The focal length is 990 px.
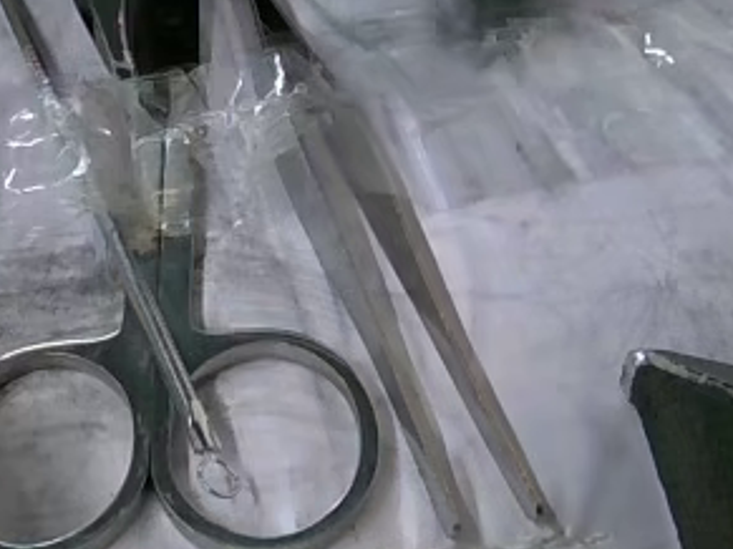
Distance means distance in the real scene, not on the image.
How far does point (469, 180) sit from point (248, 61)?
34 mm

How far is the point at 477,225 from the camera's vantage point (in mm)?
125

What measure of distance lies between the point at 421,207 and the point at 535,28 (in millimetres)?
44

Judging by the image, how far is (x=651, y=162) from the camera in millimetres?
136

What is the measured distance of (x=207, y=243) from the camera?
0.382 ft

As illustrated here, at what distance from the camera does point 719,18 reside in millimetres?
162

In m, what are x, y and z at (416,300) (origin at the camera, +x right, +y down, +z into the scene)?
(0.005, 0.003, 0.115)

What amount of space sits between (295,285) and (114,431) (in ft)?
0.091

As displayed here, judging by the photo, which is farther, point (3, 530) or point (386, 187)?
point (386, 187)

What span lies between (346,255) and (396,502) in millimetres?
32

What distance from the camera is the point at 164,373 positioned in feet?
0.341

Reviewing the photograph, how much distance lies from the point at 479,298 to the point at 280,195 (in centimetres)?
2.7

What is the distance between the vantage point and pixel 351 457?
0.102m

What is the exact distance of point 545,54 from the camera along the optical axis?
0.151 metres

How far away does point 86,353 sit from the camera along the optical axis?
0.105m

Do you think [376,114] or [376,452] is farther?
[376,114]

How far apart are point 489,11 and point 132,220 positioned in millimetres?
62

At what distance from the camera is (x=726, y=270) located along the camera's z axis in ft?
0.407

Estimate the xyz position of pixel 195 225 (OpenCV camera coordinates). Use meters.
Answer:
(-0.021, -0.006, 0.118)

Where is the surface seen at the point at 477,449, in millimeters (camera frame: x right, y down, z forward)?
(11, 18, 104)

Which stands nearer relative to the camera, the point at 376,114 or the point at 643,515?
the point at 643,515
